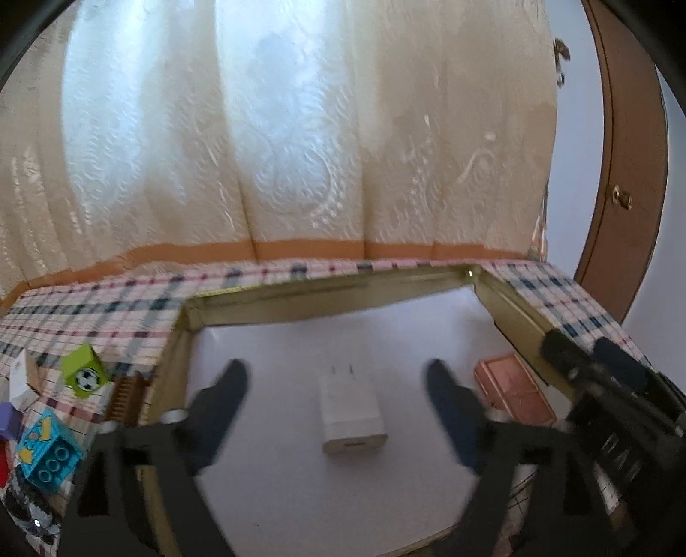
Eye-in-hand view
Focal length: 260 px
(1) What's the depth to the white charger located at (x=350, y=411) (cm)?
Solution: 14.1 centimetres
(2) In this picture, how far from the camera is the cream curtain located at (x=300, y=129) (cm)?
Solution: 24.4 centimetres
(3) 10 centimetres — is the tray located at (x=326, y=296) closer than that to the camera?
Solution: no
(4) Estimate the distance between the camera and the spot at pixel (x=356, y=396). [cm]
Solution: 15.1 centimetres
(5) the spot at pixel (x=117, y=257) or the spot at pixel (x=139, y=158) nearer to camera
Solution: the spot at pixel (x=139, y=158)
